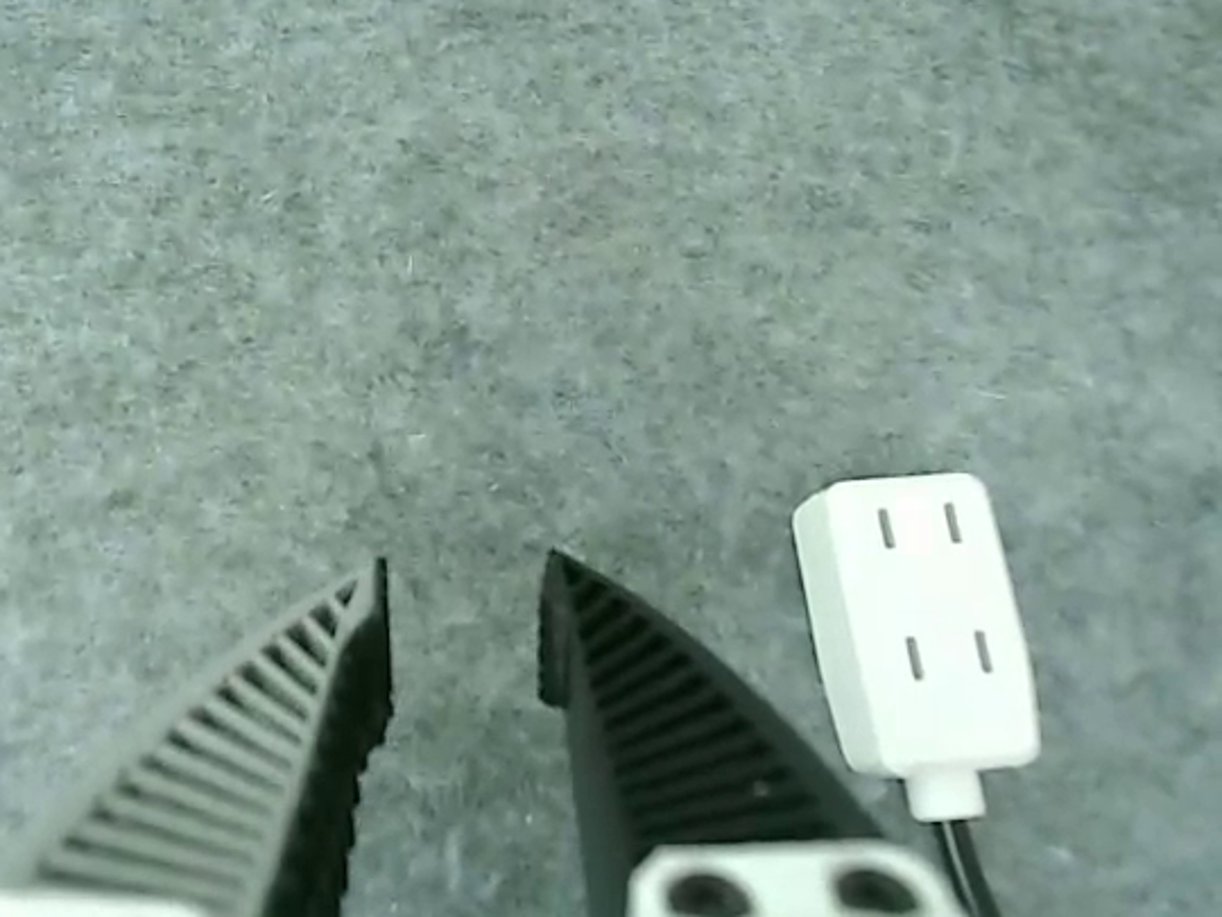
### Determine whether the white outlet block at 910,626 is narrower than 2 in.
Yes

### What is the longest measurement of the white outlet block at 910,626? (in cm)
5.6

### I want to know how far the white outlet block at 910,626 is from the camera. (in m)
0.170

